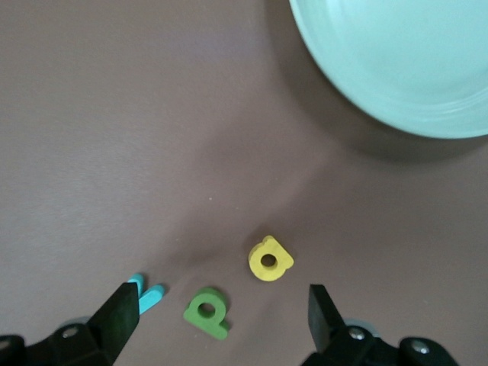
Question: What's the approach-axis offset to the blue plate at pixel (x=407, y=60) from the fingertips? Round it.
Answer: About 3 cm

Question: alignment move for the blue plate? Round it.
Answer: 11 cm to the right; 13 cm up

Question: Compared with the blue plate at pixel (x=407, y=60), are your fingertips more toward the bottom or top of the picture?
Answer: Bottom

